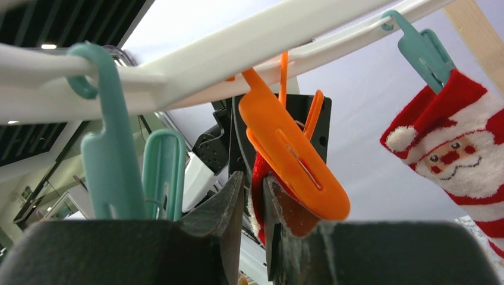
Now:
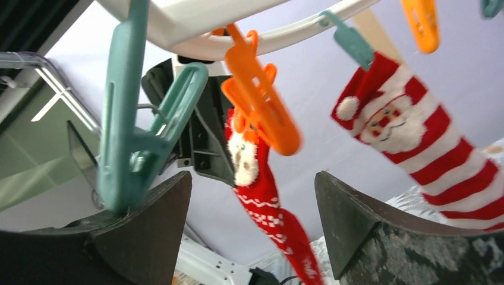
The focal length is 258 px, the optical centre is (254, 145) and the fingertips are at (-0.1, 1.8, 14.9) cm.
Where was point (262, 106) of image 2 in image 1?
[292, 164]
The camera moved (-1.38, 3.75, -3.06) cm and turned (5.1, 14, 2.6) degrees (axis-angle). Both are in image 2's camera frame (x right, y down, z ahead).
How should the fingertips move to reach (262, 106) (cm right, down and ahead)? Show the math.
In image 1: (292, 164)
Lens distortion: small
With the camera's turn undone = (292, 164) rotated by (-5.1, -14, -2.6) degrees = (230, 187)
Parallax in y = 187 - 106 = 81 px
Pixels from centre = 187 - 145 = 42 px
Depth = (focal length * move down - pixels from centre * move ahead) / parallax = (258 * 3.75 - 42 * (-3.06)) / 81 = (967.5 - (-128.52)) / 81 = 1096.02 / 81 = 13.5 cm
Right of the camera = (x - centre x) * depth / focal length = (262 - 254) * 13.5 / 258 = 0.4 cm
Down from the camera = (y - centre y) * depth / focal length = (106 - 145) * 13.5 / 258 = -2.0 cm
From the fingertips = (right, down, depth) - fingertips = (0.4, -2.0, 13.5) - (-0.1, 1.8, 14.9) = (0.5, -3.8, -1.4) cm
Would the fingertips close on that exact spot? no
